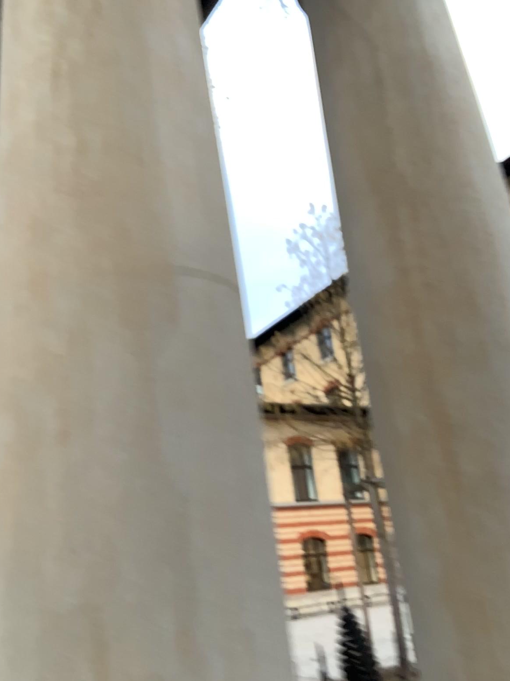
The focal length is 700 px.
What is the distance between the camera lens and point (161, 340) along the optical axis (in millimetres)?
914

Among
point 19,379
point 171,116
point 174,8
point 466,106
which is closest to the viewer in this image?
point 19,379

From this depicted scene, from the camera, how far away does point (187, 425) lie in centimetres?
88

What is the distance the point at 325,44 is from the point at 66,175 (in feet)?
3.15

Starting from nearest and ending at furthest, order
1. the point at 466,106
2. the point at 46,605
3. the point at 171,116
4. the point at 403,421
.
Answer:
the point at 46,605 < the point at 171,116 < the point at 403,421 < the point at 466,106

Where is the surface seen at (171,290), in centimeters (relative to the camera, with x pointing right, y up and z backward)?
(-11, 7, -94)

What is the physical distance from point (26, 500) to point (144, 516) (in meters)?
0.16

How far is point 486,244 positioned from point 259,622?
0.88m

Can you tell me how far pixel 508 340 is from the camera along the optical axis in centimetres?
132

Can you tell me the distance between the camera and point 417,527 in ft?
4.25

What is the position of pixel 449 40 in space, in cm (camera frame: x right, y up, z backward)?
(45, 68, -161)

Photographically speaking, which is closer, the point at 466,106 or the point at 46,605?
the point at 46,605

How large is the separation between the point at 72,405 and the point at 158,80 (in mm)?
529

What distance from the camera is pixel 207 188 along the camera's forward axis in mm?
1058

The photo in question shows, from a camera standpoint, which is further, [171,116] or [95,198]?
[171,116]

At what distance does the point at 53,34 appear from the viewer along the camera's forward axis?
1.10 metres

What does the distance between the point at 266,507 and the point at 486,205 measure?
833mm

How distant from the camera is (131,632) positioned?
0.78 metres

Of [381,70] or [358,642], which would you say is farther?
[381,70]

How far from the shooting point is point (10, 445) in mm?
918

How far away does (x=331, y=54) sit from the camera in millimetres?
1681

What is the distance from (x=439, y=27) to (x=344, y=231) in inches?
20.8

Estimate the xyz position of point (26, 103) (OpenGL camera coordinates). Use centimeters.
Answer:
(-35, 36, -108)
